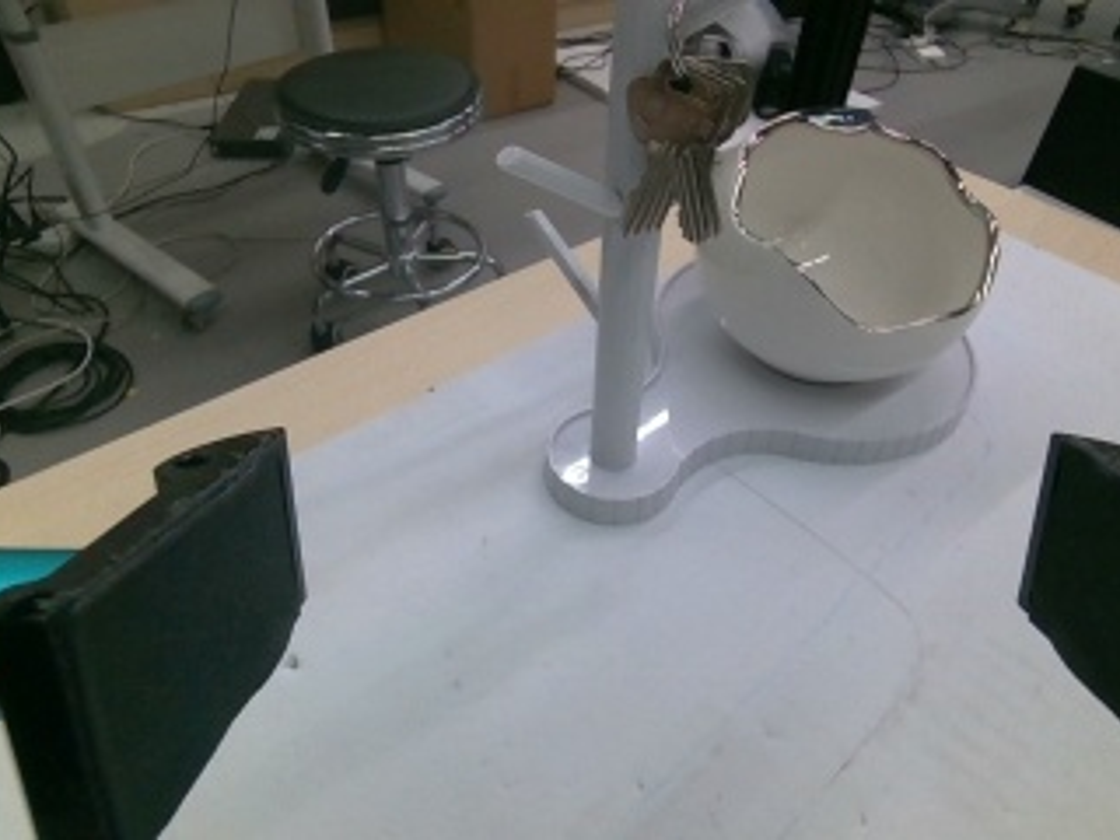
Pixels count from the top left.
Grasp planning: width of the white egg-shaped bowl?

5.3in wide.

